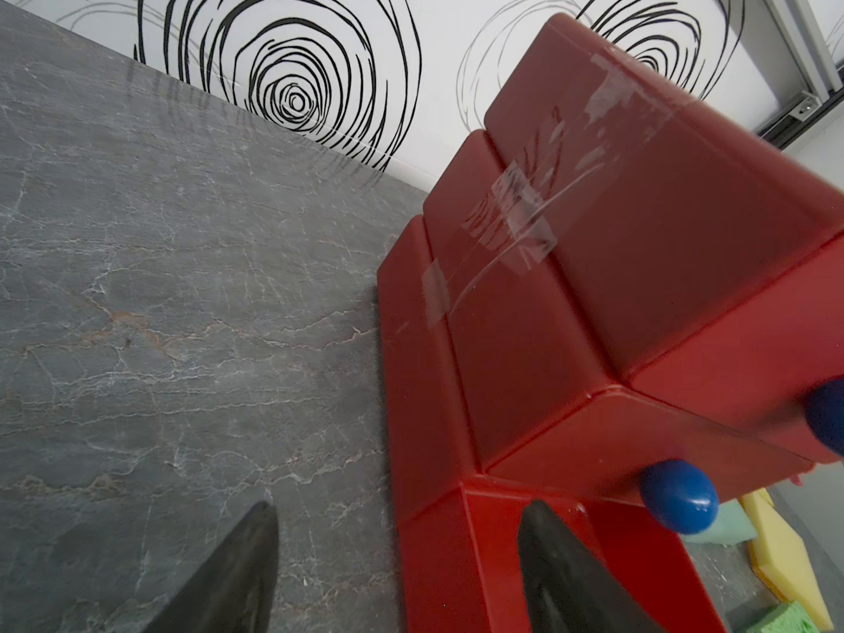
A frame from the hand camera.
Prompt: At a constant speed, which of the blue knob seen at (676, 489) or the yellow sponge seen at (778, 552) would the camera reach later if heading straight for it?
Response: the yellow sponge

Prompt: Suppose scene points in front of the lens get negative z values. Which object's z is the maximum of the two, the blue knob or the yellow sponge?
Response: the blue knob

